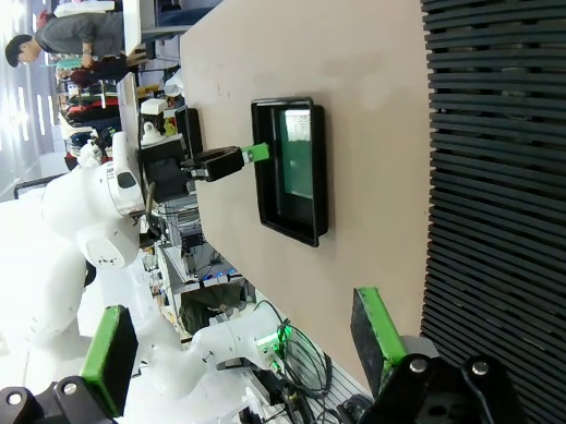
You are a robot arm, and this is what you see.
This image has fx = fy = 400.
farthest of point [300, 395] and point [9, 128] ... point [9, 128]
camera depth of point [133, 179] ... 48.8 cm
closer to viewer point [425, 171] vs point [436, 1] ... point [436, 1]
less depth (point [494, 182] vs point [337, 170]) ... point [494, 182]
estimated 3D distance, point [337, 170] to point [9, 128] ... 572.5 cm
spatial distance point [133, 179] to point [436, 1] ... 40.7 cm
